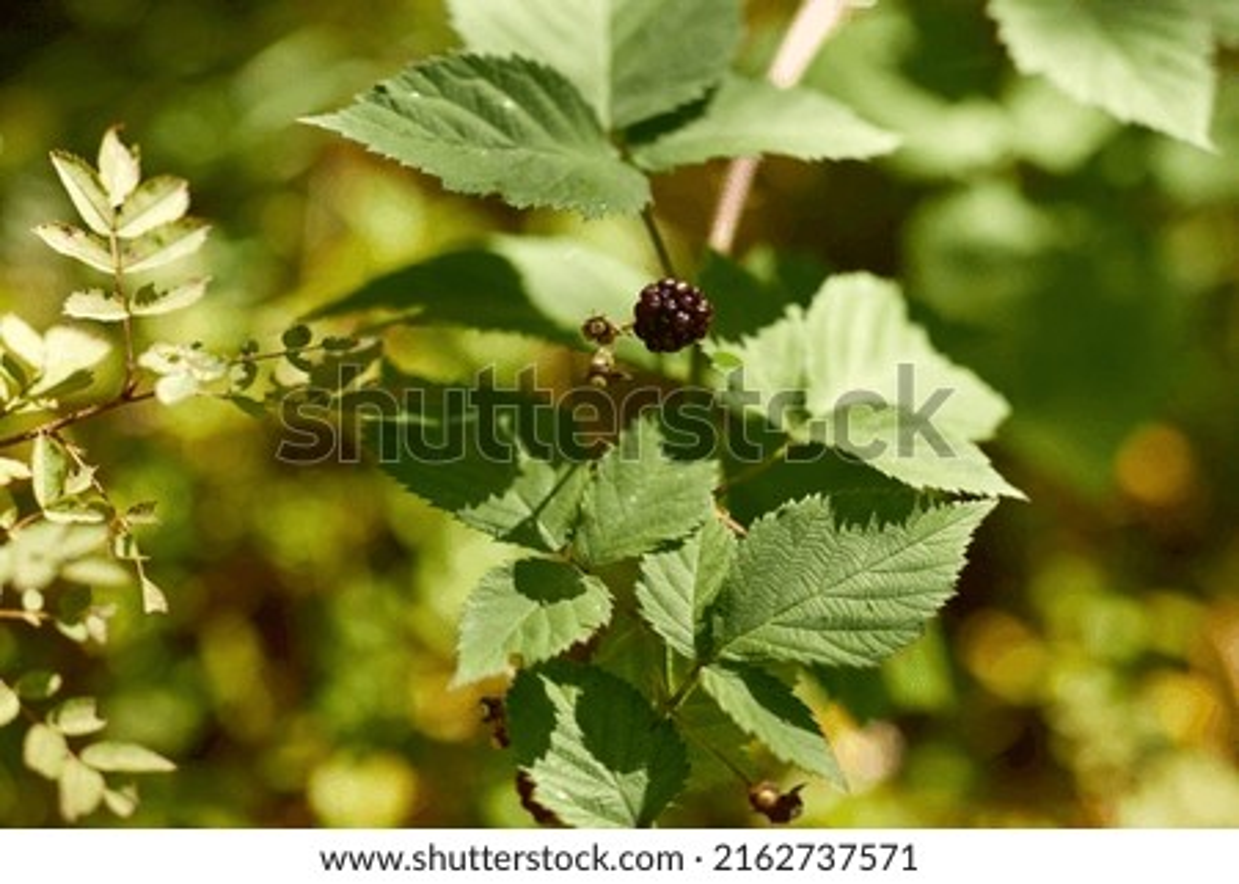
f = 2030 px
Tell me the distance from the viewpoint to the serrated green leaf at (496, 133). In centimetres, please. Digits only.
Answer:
39.6
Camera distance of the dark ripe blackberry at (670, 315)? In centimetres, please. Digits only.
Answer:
37.4
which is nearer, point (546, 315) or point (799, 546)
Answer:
point (799, 546)
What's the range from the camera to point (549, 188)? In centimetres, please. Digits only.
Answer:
38.9
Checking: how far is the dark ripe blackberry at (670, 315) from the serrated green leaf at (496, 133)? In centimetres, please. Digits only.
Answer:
5.4
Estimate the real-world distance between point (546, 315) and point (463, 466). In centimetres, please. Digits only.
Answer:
7.5
